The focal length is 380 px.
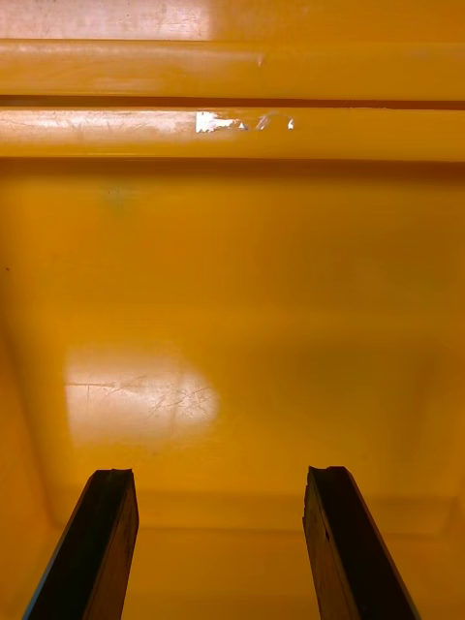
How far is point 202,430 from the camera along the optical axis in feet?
0.819

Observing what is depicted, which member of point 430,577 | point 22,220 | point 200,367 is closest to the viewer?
point 22,220

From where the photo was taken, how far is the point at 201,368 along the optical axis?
232 mm

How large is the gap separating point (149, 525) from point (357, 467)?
0.161 meters

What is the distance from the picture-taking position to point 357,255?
202mm

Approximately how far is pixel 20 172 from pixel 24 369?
4.67 inches

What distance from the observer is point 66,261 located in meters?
0.207

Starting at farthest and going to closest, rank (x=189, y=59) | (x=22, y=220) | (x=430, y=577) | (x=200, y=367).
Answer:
(x=430, y=577), (x=200, y=367), (x=22, y=220), (x=189, y=59)

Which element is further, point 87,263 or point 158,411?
point 158,411

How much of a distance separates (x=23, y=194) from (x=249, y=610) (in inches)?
11.28

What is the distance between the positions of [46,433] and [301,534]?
0.655 feet

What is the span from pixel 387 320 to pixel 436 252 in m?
0.044

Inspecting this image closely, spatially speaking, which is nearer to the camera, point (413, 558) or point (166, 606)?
point (166, 606)

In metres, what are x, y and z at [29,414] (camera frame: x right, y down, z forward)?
(-0.127, 0.075, 0.249)

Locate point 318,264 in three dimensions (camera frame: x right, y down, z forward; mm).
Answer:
(51, -19, 205)

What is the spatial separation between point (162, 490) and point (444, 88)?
278mm

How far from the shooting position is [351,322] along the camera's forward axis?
0.217 m

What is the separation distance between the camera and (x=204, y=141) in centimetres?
12.2

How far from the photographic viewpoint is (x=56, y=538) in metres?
0.281

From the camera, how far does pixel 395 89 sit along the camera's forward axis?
11.4cm

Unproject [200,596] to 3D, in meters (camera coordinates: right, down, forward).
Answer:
(-0.016, 0.198, 0.251)

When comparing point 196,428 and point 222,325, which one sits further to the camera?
point 196,428

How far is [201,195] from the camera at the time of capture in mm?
192
